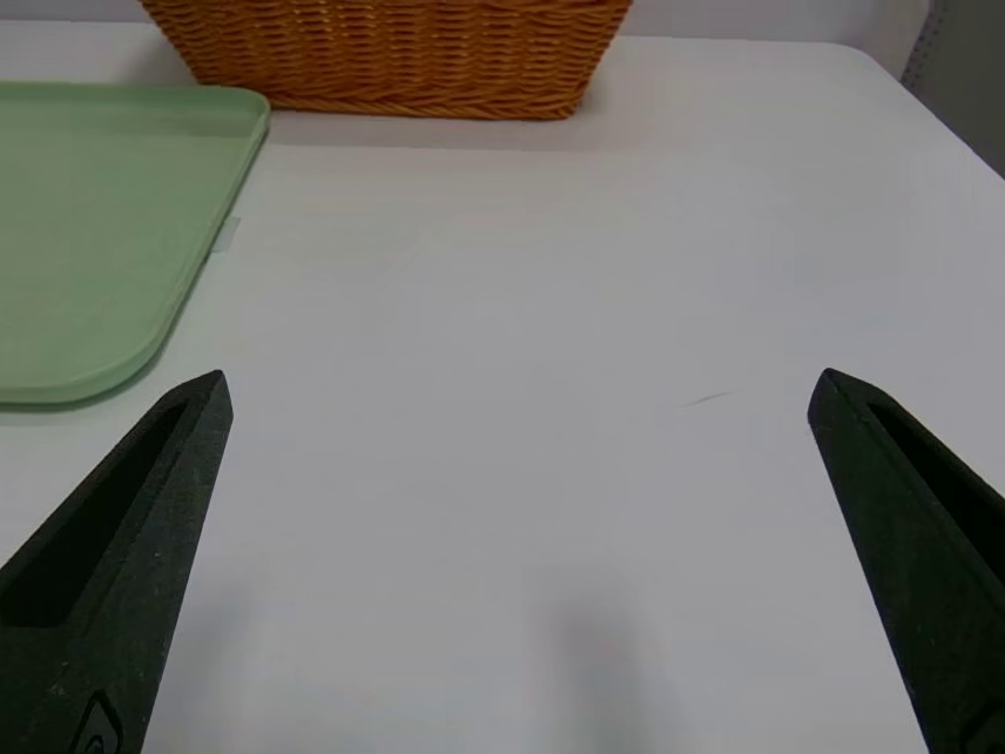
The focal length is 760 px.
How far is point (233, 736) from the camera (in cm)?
18.2
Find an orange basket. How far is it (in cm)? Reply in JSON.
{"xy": [490, 60], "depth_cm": 41.6}
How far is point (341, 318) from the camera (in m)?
0.302
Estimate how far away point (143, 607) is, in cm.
8.6
